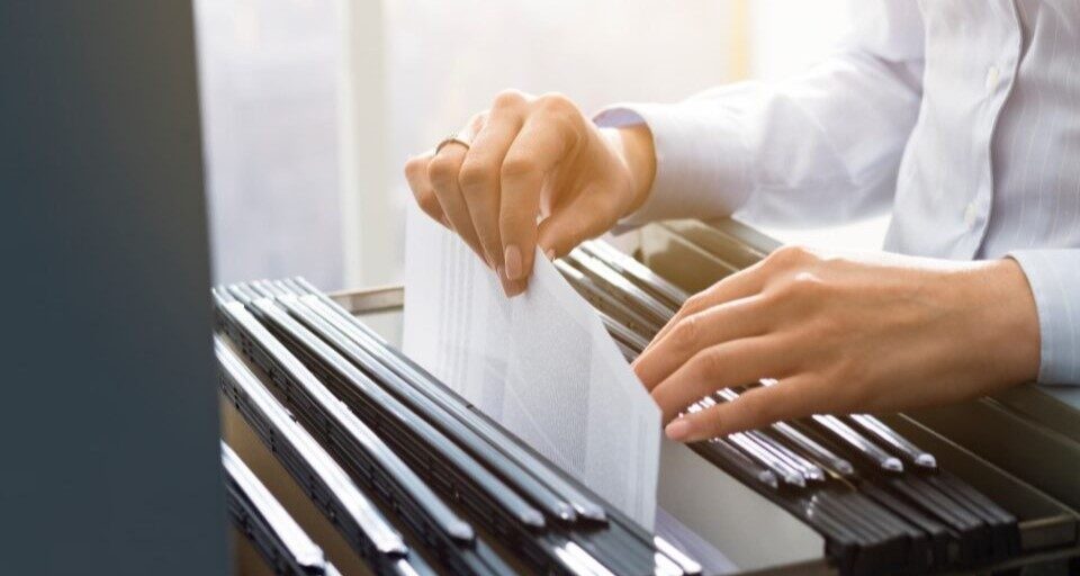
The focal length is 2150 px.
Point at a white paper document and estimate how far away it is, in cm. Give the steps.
Pixel: (532, 365)
Endpoints: (406, 245), (656, 482)
Apparent size = √((656 − 406)² + (482 − 245)²) = 344 px
Actual size ≈ 18.0 cm
Depth = focal length × actual size ÷ apparent size = 2150 × 18.0 ÷ 344 = 112.5 cm
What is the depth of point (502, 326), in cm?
118.2
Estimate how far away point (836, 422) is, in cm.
108.9
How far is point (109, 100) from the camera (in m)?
0.788
